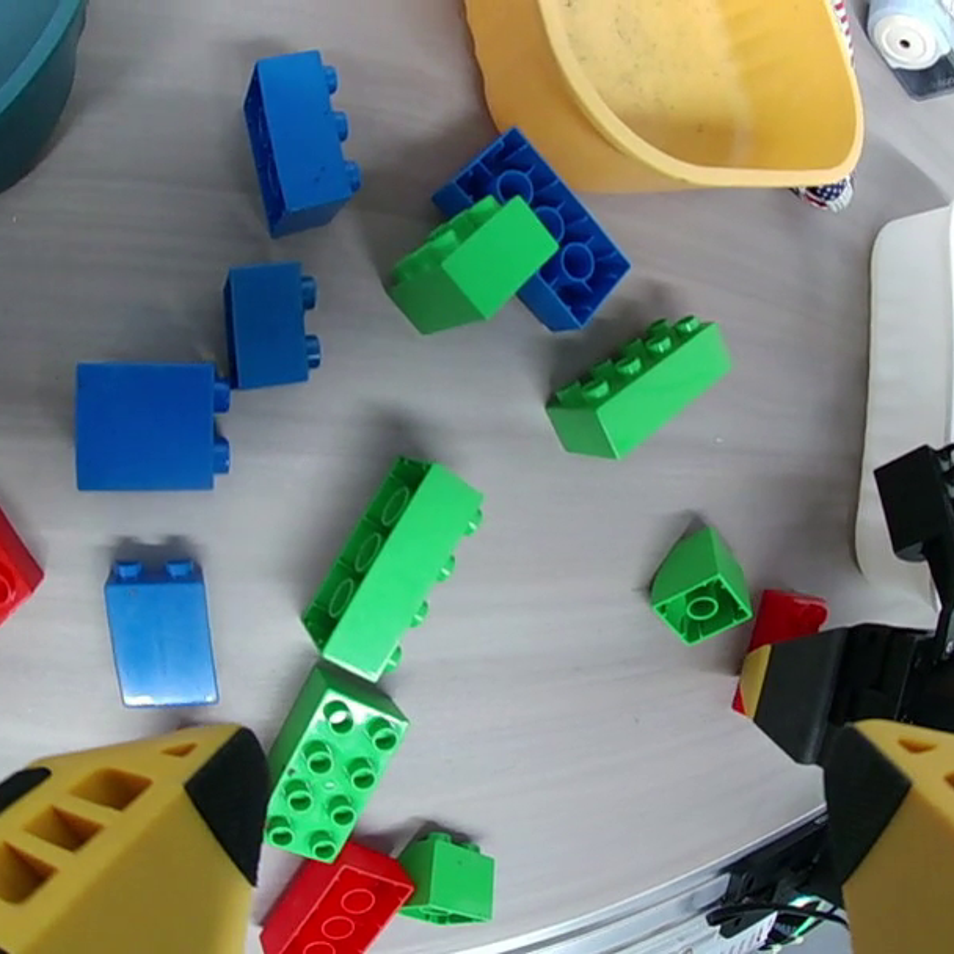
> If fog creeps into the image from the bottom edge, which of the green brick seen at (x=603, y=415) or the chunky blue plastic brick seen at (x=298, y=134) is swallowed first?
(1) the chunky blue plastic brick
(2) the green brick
(2)
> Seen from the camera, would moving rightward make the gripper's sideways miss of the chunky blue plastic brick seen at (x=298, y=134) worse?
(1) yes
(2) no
(1)
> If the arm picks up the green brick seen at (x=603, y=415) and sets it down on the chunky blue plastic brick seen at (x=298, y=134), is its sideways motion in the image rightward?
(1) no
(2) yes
(1)
